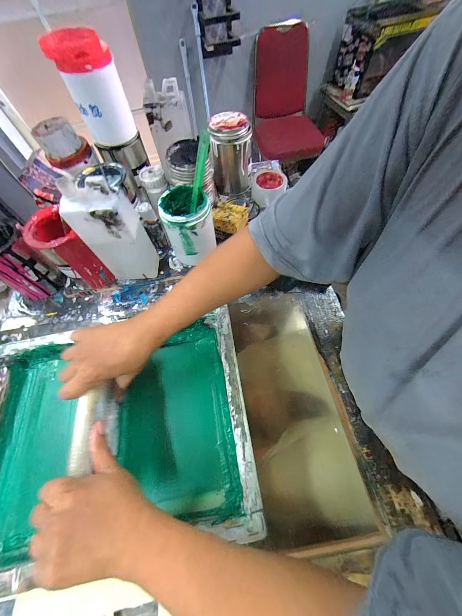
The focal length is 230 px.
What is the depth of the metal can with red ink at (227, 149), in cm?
62.5
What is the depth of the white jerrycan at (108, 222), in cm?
43.3
